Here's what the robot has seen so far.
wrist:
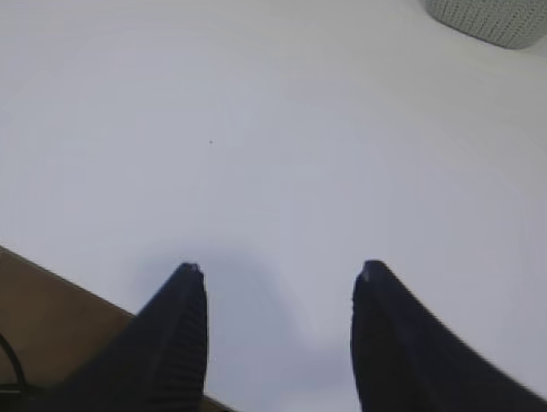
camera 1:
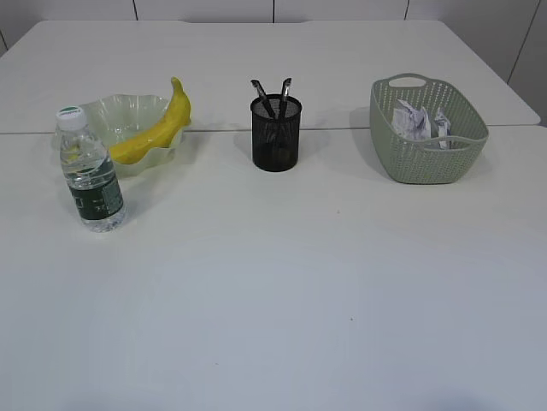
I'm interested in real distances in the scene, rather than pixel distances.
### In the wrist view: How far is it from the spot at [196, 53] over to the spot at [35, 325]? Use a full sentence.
The distance separating the spot at [196, 53] and the spot at [35, 325] is roughly 0.921 metres.

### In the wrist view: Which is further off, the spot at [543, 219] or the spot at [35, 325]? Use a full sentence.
Comparing how far the spot at [543, 219] and the spot at [35, 325] are from the camera, the farther is the spot at [35, 325].

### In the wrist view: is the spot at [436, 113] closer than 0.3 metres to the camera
no

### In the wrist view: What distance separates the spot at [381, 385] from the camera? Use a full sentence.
The spot at [381, 385] lies at roughly 0.098 metres from the camera.

